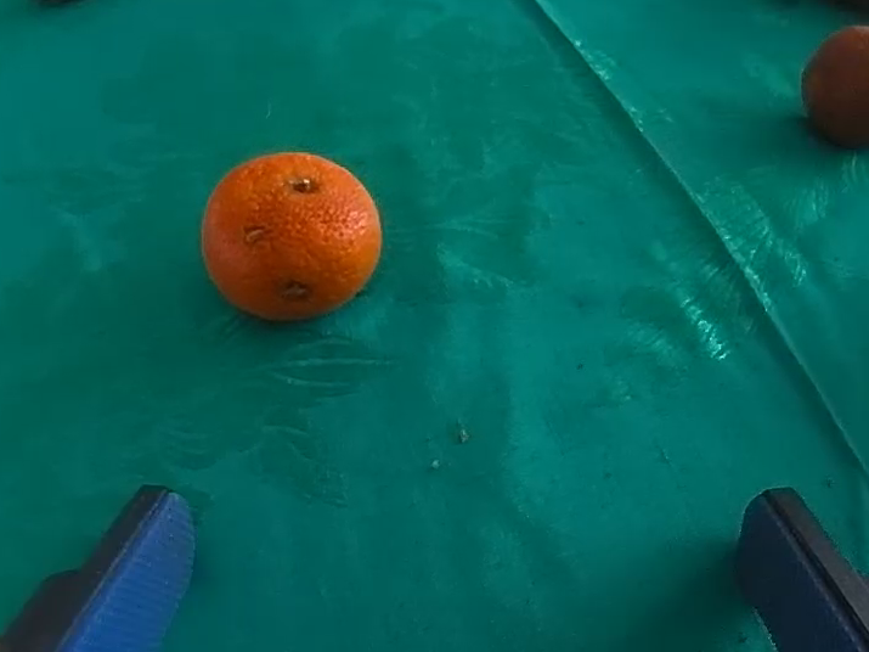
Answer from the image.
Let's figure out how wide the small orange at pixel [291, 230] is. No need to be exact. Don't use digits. Three centimetres.
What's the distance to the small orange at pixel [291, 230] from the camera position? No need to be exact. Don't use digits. Thirteen centimetres.
